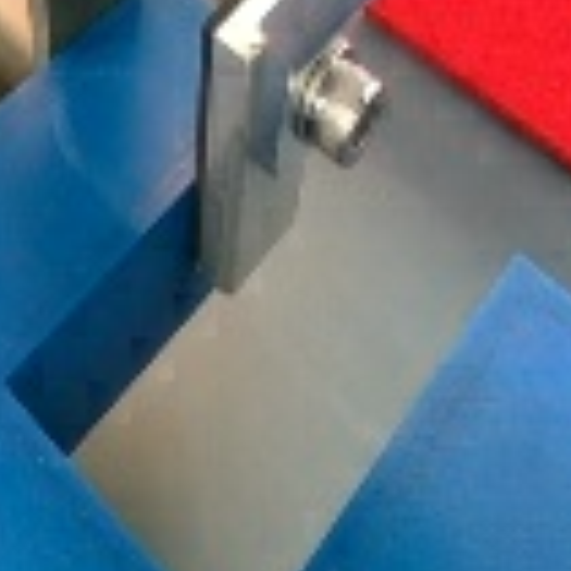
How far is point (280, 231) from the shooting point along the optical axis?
0.138 metres

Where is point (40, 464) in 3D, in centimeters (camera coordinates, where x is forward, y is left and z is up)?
(10.2, 3.0, -1.7)

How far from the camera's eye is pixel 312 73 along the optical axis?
118mm

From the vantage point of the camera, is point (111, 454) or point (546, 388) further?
point (111, 454)

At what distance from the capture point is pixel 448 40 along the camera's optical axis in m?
0.265

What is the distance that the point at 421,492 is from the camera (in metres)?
0.112

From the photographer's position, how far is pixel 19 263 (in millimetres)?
117

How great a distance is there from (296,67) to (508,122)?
166mm

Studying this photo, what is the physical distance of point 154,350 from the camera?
13.8 centimetres

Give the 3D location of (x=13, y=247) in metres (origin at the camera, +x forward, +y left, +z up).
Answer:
(0.118, 0.039, 0.004)

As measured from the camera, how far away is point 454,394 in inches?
4.72

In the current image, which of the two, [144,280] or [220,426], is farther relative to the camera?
[220,426]

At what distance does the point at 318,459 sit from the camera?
0.203m

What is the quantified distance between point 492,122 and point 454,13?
0.089ft

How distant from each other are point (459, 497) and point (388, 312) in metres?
0.115

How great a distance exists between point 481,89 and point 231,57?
0.555 ft

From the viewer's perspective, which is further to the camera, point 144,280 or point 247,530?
point 247,530

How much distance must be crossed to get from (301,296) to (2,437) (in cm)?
12.8

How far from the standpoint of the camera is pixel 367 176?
0.248m

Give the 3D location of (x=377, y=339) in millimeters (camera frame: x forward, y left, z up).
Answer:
(222, -22, -11)

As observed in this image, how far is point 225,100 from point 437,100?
0.537ft
